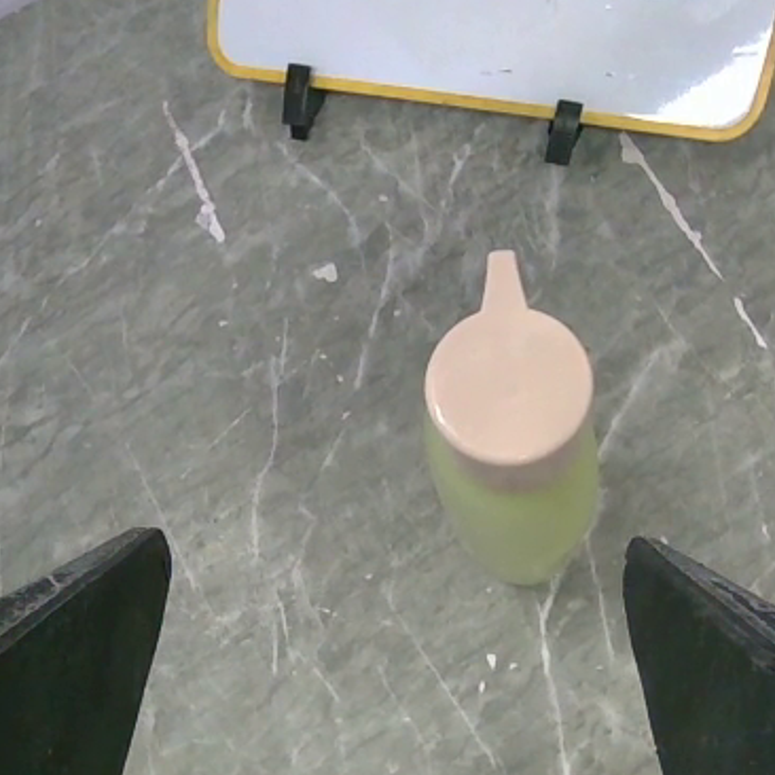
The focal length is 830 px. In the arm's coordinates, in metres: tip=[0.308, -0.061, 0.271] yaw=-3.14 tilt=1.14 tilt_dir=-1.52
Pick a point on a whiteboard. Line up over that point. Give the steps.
Whiteboard: pixel (653, 30)
Going straight down, the gripper lands at: (472, 632)
Offset right in the image ≈ 0.096 m
Offset up in the image ≈ 0.290 m
Image right, in the arm's axes = (cos(yaw), sin(yaw)) = (cos(-3.14), sin(-3.14)) = (-1.000, -0.002)
Image up, in the arm's axes = (-sin(yaw), cos(yaw)) = (0.002, -1.000)
Move = offset right * image right + offset up * image up = 0.096 * (-1.000, -0.002) + 0.290 * (0.002, -1.000) = (-0.095, -0.290) m
Target = tip + move = (0.308, -0.061) + (-0.095, -0.290) = (0.213, -0.351) m
Distance to move = sqrt((-0.095)^2 + (-0.290)^2) = 0.305 m
Lined up to begin with (within 0.02 m)? 0.305 >= 0.02, so no
